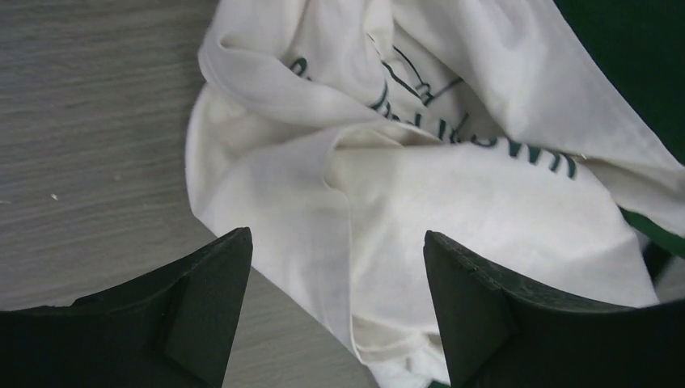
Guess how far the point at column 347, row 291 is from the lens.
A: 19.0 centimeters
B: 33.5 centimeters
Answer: A
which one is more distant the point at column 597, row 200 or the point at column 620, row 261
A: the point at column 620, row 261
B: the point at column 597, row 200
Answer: A
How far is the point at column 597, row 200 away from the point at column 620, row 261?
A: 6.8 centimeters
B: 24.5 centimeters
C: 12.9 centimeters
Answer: A
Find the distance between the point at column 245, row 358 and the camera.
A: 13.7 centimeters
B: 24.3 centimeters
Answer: B
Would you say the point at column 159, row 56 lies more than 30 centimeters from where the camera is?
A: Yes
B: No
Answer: B
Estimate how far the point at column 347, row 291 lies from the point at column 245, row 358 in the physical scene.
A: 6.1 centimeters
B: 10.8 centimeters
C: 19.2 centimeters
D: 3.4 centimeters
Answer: B
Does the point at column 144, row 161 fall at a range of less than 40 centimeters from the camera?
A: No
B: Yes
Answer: B
